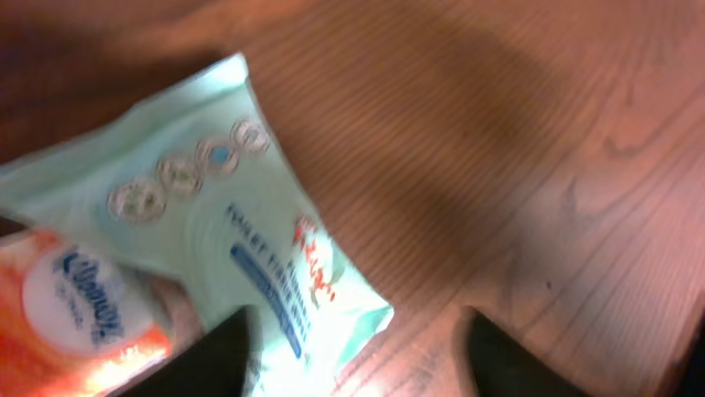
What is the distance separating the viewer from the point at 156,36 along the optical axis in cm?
14.0

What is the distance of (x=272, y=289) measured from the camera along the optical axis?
0.403 ft

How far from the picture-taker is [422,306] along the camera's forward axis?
0.617ft

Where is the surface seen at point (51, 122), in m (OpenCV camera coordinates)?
(-0.106, -0.027, 0.124)

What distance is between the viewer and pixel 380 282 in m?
0.178

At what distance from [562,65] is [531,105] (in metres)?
0.050

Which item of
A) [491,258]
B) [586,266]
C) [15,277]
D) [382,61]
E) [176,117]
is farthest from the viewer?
[586,266]

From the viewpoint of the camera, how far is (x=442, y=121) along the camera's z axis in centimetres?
20.2

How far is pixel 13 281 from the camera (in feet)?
0.317

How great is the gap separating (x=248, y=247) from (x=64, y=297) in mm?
52

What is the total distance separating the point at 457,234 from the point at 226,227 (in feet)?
0.432

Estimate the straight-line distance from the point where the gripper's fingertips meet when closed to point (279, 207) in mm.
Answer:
50

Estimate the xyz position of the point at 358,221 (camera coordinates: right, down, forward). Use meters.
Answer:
(0.002, 0.011, 0.174)

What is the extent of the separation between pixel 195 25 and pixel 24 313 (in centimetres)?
11.7

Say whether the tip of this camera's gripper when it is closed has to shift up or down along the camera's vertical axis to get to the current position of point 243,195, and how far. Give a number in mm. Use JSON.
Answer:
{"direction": "up", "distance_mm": 35}

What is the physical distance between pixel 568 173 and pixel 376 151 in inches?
6.19

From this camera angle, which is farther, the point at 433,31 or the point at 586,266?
the point at 586,266

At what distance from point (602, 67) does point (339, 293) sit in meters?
0.283

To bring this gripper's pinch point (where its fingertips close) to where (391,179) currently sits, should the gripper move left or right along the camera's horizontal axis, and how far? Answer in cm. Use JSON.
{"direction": "right", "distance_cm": 2.0}

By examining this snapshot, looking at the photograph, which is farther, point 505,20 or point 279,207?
point 505,20

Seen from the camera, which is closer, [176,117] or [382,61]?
[176,117]

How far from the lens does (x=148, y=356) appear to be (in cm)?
11.0

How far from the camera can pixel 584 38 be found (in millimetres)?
272

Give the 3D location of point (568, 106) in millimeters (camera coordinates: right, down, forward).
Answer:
(155, -67, 257)

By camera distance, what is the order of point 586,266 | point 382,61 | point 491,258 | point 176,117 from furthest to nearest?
point 586,266, point 491,258, point 382,61, point 176,117

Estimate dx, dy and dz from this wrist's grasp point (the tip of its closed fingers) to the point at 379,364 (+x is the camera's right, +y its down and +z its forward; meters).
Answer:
(0.013, 0.047, 0.080)

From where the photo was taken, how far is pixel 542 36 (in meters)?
0.249
